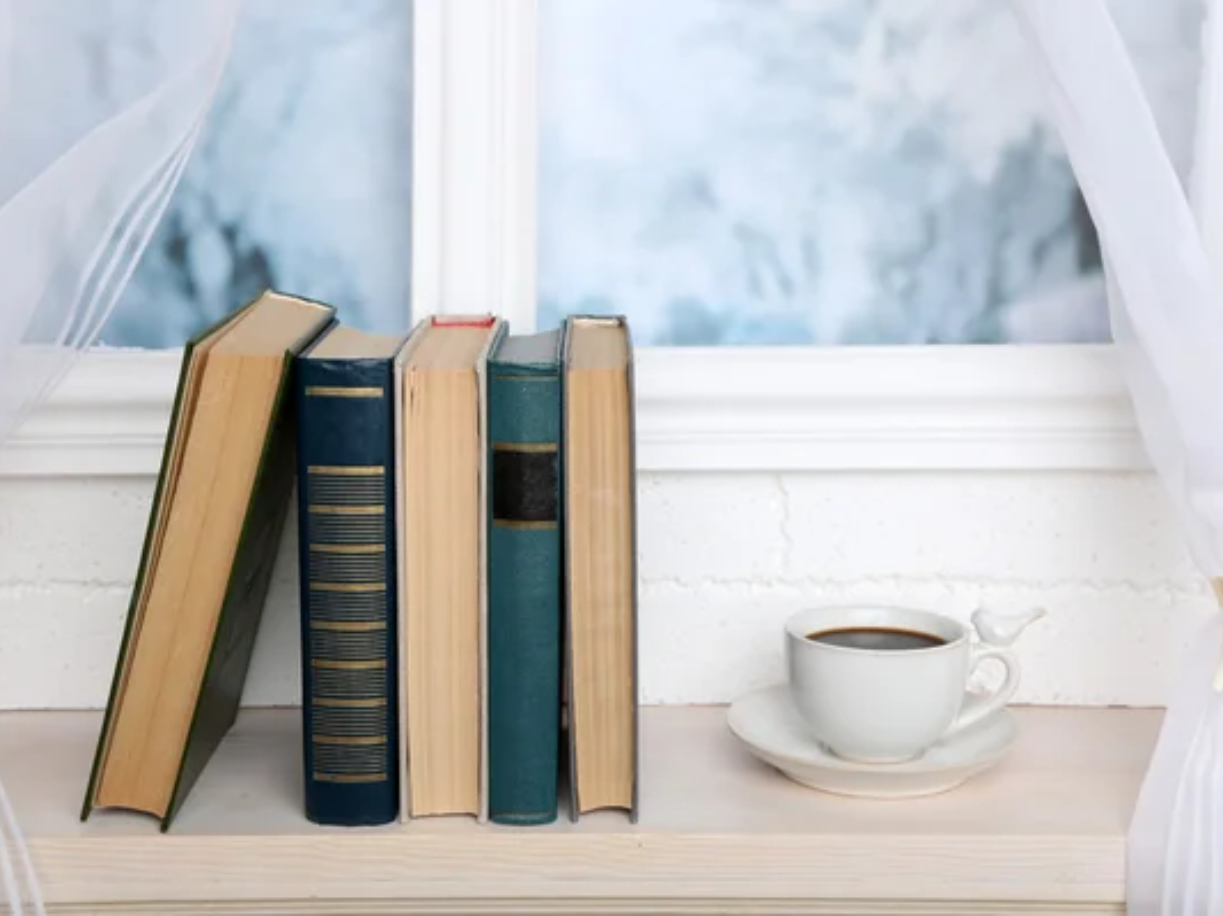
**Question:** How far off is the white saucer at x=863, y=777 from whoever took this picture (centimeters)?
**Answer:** The depth is 110.7 centimeters.

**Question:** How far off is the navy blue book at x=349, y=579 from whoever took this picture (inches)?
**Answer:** It's roughly 42.2 inches from the lens.

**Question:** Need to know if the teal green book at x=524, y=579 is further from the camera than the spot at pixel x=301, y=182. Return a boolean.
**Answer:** False

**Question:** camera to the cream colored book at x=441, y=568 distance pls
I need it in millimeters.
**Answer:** Around 1079 millimeters.

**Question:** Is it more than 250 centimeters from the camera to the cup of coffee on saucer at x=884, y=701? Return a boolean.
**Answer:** False

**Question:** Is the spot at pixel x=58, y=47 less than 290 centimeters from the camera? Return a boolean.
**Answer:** True

